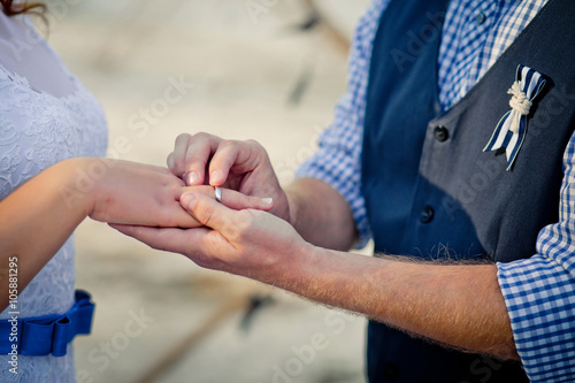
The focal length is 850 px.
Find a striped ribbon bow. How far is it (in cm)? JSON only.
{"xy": [516, 114], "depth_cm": 70.4}
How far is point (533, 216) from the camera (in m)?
0.689
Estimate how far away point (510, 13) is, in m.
0.738
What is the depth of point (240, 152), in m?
0.778
